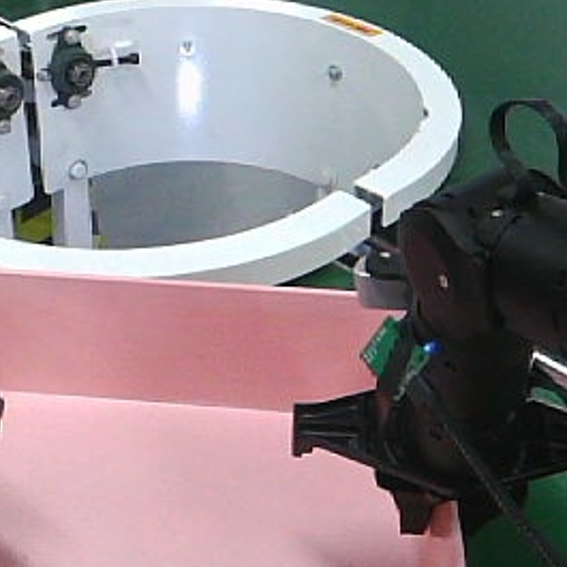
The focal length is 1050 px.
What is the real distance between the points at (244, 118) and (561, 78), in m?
0.407
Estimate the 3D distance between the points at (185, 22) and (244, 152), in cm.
20.1
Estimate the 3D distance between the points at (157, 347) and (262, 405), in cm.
8.5
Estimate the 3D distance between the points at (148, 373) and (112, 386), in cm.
2.9
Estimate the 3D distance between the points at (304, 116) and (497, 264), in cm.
95.7
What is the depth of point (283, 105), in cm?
136.7
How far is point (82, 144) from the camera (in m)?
1.378
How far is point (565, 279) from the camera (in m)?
0.371
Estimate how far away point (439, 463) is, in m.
0.520
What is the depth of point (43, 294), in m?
0.716
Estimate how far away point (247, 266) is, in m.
0.843
